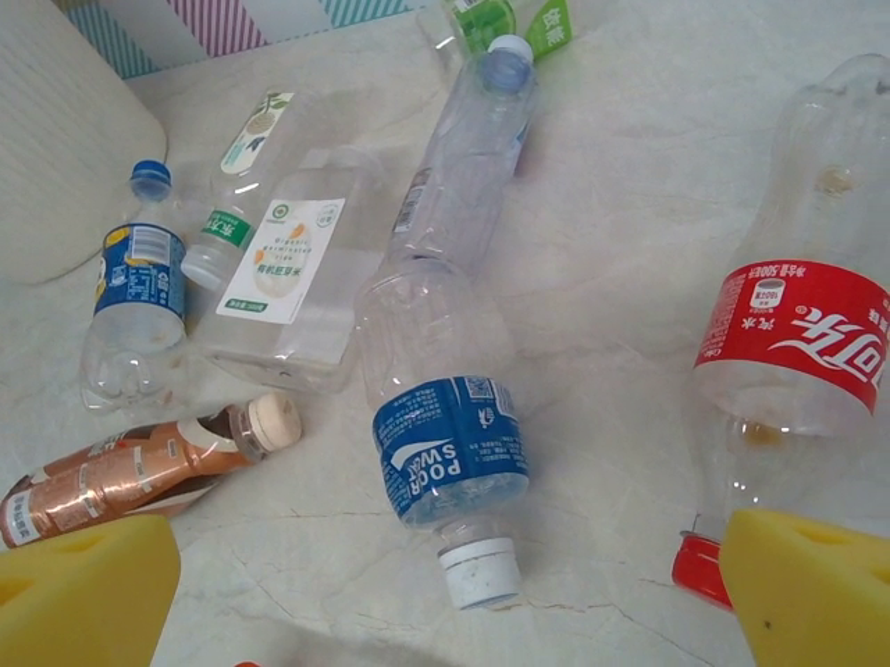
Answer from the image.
A crop window starts centred on the image; to bring it closer to the Coca-Cola bottle located at (x=789, y=364), should it slide right or left? Answer: right
Approaching the Coca-Cola bottle located at (x=789, y=364) to sweep it apart from the blue-labelled bottle located at (x=434, y=341): come at it from the right or left, in camera terms? Answer: left
